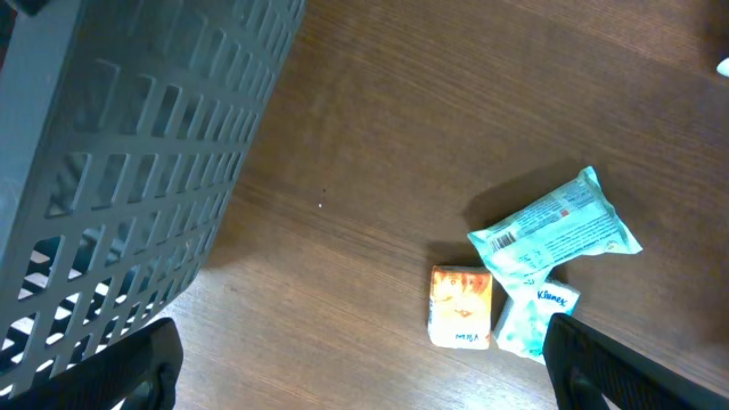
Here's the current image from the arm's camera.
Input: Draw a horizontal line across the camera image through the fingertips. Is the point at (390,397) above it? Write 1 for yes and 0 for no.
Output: 0
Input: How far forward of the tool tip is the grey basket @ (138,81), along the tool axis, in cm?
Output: 9.8 cm
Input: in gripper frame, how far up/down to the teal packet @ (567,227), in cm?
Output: 8.5 cm down
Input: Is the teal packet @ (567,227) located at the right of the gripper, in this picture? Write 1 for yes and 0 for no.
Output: 1
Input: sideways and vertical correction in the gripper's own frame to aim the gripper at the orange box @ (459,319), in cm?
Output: 8.8 cm right and 17.6 cm down
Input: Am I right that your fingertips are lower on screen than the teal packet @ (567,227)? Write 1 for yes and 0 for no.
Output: 1
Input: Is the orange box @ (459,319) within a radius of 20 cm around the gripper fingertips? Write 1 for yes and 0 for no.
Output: 0
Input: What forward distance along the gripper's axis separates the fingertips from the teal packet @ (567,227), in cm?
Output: 20.9 cm
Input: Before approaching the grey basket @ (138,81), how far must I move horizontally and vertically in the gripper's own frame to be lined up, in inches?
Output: 3.9 in left and 2.0 in up
